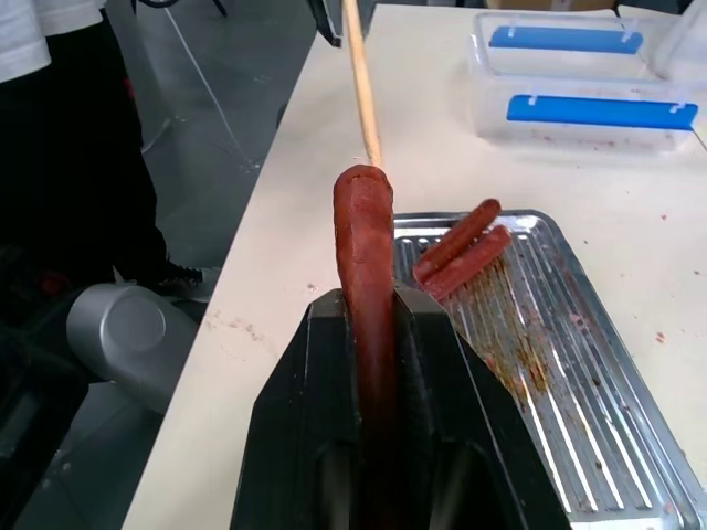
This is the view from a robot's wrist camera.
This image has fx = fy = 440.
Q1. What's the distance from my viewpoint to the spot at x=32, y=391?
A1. 0.321 meters

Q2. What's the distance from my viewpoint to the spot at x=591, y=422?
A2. 0.214 meters

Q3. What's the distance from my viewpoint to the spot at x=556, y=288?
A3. 0.269 meters

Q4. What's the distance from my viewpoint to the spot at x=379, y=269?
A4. 0.085 meters

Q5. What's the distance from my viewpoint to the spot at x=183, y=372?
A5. 0.249 meters

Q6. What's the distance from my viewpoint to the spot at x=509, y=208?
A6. 0.330 meters

